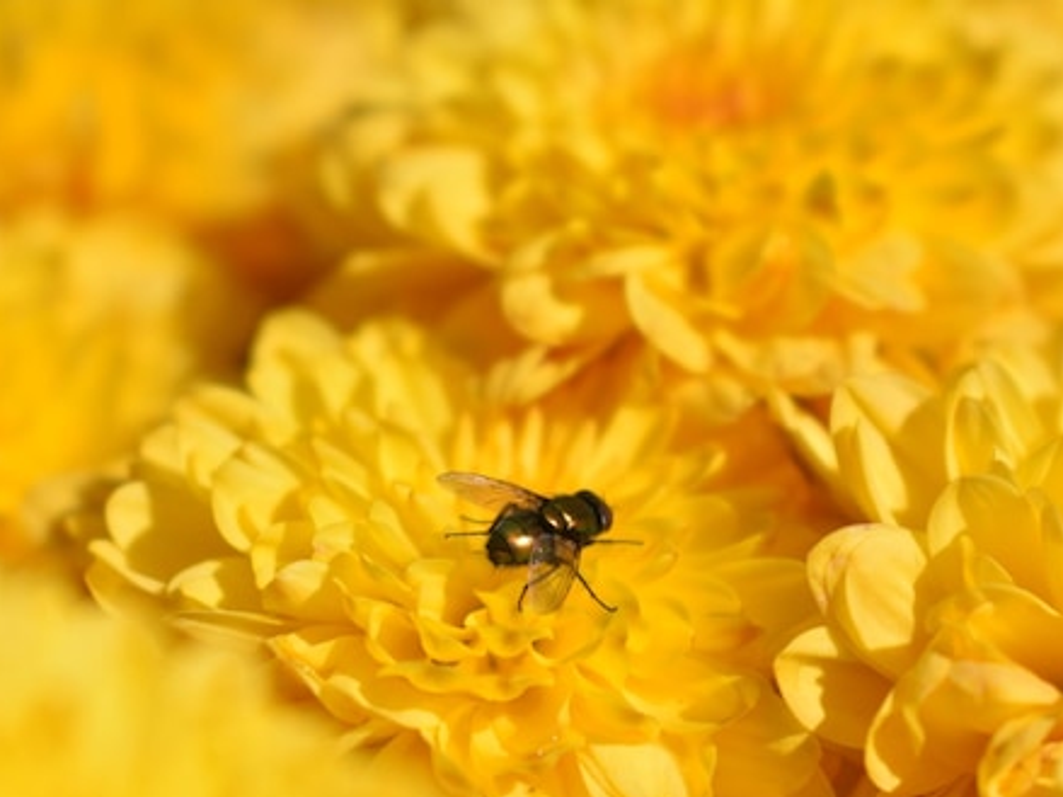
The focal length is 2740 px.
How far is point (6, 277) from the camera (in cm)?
17.9
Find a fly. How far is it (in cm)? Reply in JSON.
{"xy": [536, 536], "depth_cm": 13.9}
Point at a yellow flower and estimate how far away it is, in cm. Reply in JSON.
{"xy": [454, 626], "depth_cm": 14.1}
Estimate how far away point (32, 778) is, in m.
0.112
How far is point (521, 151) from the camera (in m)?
0.165
